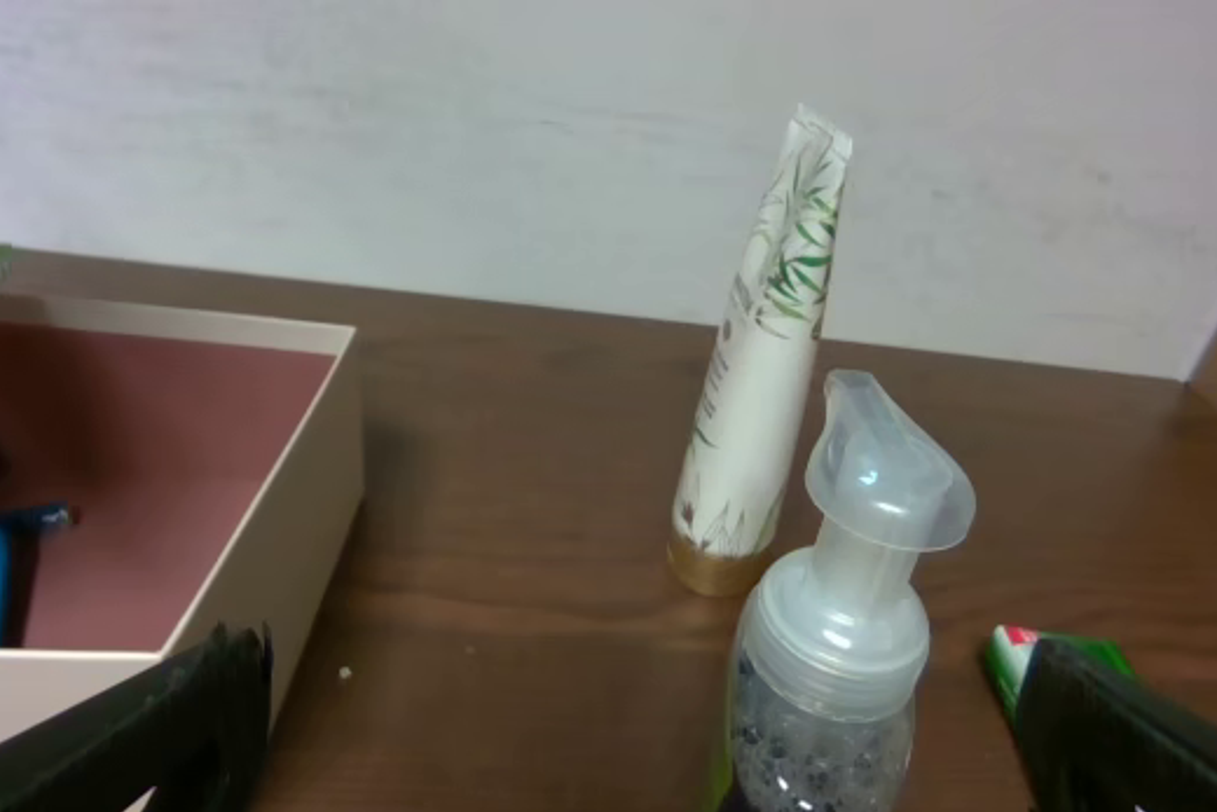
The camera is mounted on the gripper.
How many centimeters is the white leaf-printed tube from the camera along each axis? The axes are x right, y down, z forward; give signed x, y, z.
=> 3.8, 3.5, 32.7
Assuming the axes x right, y down, z forward, what is the location of the bottle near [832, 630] in centimeters relative to the camera?
=> 4.2, 4.7, 16.6
